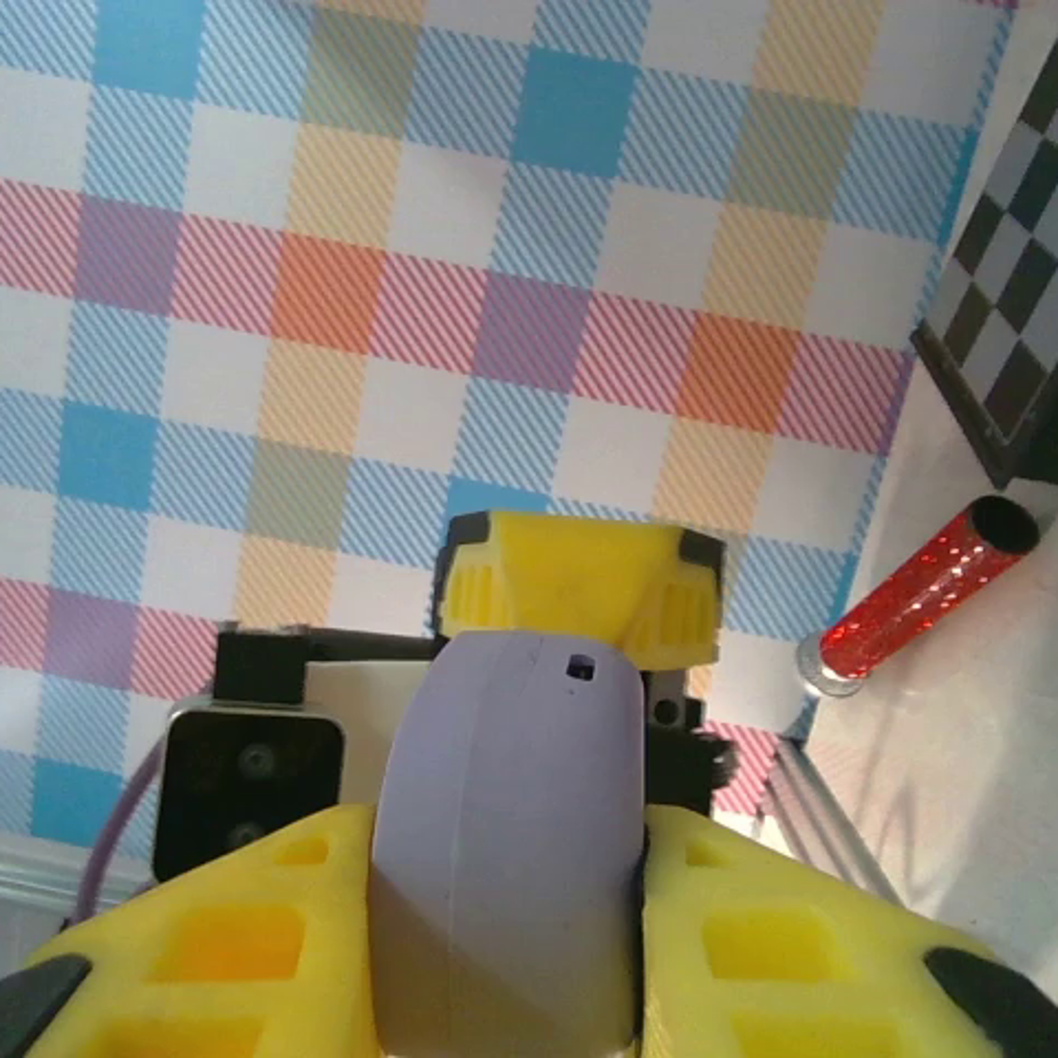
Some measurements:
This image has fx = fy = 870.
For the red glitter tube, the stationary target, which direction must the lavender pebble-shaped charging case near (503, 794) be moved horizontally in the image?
Right

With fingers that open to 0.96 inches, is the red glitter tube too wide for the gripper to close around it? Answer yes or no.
Yes

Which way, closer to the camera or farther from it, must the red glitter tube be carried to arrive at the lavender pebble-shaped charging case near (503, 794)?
Closer

